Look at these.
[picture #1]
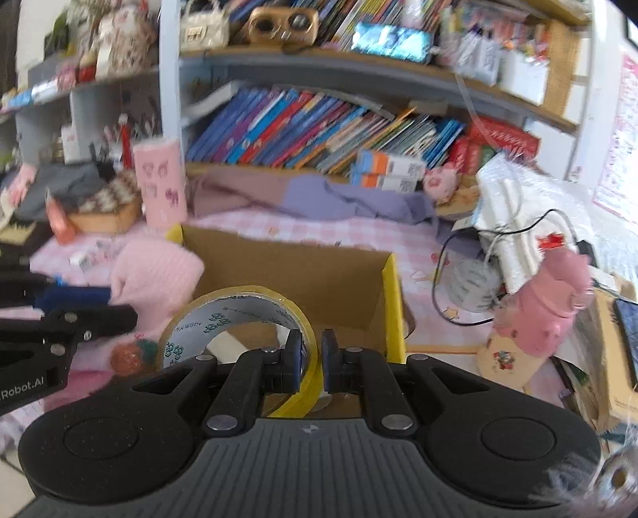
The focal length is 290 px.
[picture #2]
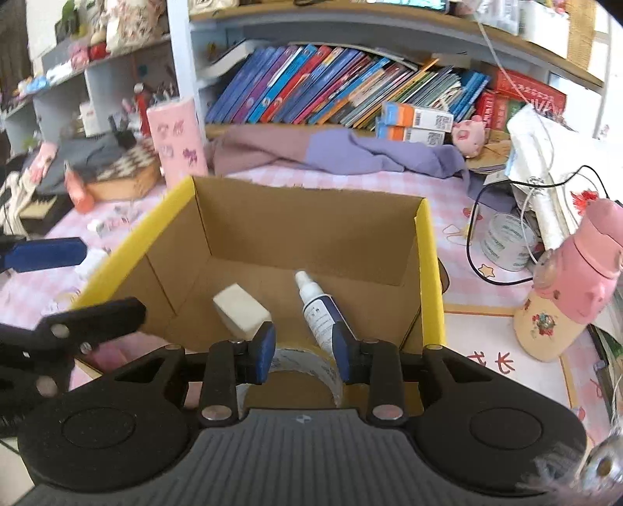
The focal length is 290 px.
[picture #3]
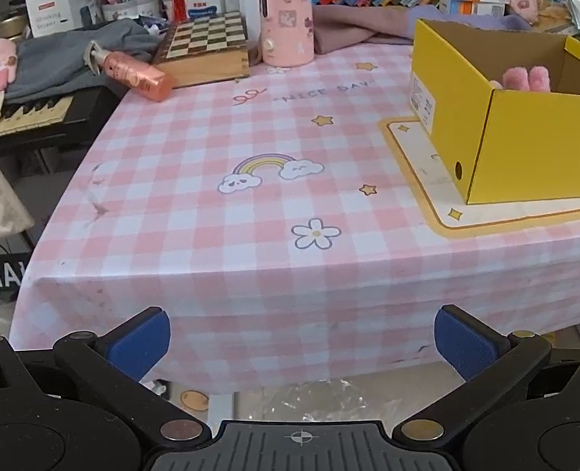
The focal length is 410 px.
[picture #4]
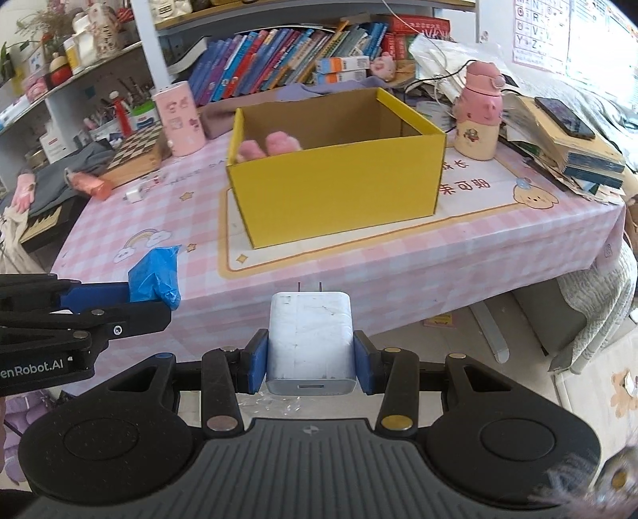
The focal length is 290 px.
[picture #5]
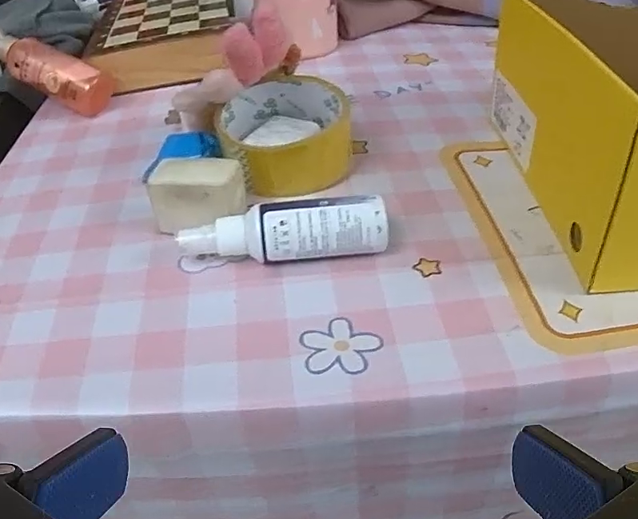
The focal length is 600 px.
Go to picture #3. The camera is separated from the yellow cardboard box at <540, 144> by 30.8cm.
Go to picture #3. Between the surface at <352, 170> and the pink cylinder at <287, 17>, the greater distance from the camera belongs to the pink cylinder at <287, 17>.
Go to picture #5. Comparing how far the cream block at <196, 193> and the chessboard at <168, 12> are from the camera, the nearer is the cream block.
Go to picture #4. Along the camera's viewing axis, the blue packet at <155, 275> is 15.2cm out.
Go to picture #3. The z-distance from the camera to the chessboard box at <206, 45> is 59.0cm.
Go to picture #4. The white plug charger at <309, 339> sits 12.8cm from the camera.
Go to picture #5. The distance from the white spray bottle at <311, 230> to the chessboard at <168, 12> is 40.5cm.
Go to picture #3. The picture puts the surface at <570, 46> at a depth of 42.1cm.
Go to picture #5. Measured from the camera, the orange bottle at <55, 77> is 48.4cm away.
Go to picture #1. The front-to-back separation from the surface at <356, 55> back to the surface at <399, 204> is 13.3cm.
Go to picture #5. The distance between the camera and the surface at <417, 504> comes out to 32.8cm.
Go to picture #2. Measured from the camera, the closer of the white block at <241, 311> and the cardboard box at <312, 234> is the white block.
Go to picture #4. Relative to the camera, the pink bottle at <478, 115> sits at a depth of 39.9cm.
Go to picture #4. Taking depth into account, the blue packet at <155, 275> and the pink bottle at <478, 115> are 51.9cm apart.
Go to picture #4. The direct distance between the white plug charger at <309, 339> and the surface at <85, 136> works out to 110.4cm.
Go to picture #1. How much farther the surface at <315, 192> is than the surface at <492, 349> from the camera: 26.7cm.
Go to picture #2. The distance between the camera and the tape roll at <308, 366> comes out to 24.1cm.
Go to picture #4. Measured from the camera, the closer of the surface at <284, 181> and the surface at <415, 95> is the surface at <284, 181>.
